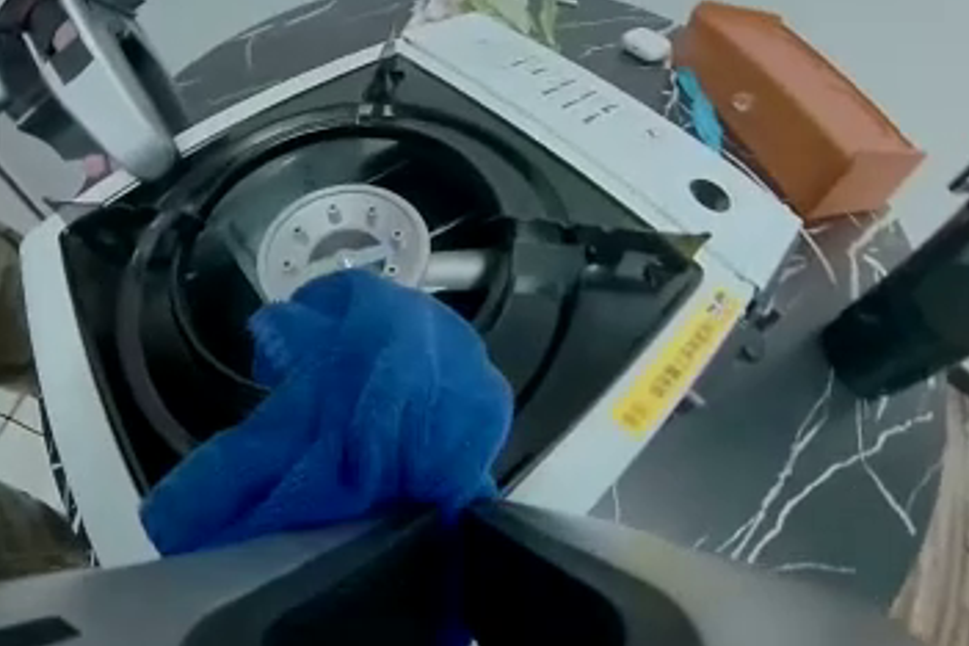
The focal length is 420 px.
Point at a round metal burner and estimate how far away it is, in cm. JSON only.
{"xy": [338, 244], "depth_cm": 17.3}
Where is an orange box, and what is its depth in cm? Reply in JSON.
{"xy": [793, 114], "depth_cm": 28.3}
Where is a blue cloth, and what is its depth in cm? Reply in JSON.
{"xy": [360, 404], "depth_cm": 10.1}
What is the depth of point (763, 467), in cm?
19.5
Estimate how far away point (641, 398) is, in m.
0.137
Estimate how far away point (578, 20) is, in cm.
45.6
